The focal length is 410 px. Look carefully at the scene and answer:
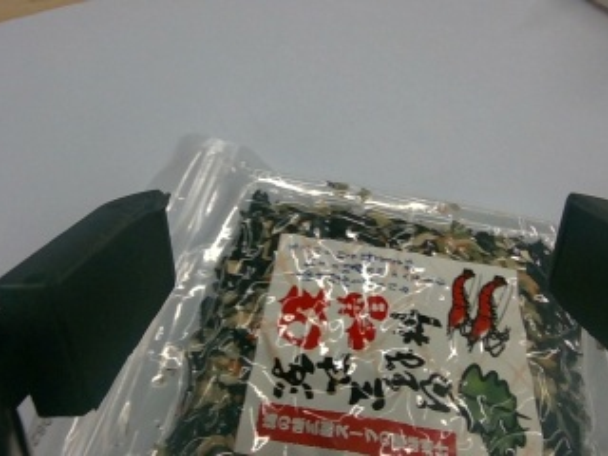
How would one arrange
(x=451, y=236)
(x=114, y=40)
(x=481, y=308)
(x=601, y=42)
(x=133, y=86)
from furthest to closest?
(x=601, y=42) → (x=114, y=40) → (x=133, y=86) → (x=451, y=236) → (x=481, y=308)

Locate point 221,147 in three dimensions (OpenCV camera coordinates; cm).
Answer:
(-4.8, -4.7, 24.3)

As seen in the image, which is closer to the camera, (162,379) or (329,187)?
(162,379)

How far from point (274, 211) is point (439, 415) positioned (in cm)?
12.2

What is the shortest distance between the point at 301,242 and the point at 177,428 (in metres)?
0.10

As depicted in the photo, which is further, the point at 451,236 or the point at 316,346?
the point at 451,236

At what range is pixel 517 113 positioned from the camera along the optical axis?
0.928 ft

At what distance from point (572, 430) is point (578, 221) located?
13.0cm

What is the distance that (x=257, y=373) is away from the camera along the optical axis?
168 millimetres

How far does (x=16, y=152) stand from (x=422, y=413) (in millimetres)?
254

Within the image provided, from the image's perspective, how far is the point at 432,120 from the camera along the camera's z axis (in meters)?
0.27

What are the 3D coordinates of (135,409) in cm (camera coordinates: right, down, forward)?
(-6.4, 7.0, 16.2)

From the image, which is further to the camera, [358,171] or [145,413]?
[358,171]

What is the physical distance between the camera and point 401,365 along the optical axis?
0.17 metres

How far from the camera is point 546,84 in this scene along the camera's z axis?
0.30 metres

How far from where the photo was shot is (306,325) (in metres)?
0.18

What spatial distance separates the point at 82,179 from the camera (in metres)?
0.23

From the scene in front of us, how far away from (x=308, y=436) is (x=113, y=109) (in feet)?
0.74

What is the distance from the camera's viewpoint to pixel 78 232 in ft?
0.24

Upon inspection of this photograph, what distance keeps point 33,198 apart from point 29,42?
14.5 centimetres

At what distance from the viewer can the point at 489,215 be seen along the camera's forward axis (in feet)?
0.74

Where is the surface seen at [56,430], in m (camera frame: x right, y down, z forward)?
(-0.090, 0.074, 0.156)

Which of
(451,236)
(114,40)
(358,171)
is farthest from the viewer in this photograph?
(114,40)
